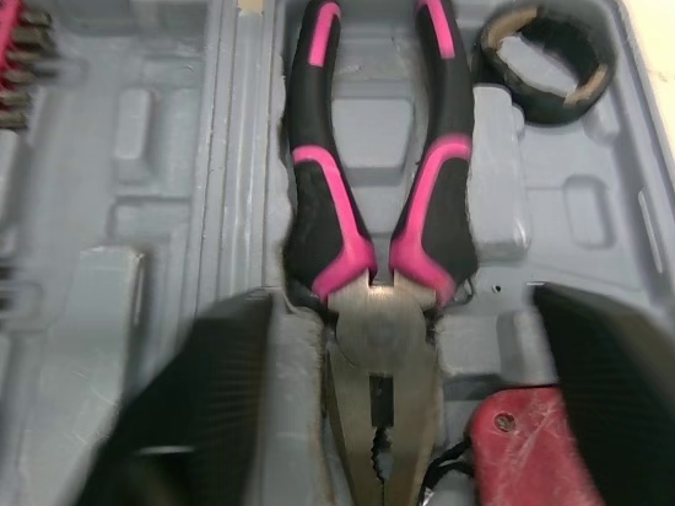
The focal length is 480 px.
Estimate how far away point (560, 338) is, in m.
0.10
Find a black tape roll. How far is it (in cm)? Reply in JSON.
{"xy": [539, 63], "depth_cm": 16.0}
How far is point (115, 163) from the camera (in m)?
0.14
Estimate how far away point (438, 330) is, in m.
0.12
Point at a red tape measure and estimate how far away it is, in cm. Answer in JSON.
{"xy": [539, 474], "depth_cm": 10.5}
